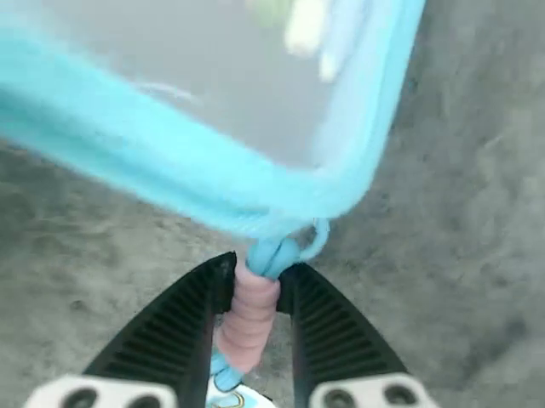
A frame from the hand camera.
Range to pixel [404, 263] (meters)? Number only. 0.179
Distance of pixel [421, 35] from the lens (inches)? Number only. 6.7
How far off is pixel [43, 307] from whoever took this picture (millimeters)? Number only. 166
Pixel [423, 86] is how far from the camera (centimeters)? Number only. 17.1
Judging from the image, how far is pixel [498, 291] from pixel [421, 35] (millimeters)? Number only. 124
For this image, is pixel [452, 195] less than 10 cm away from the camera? no
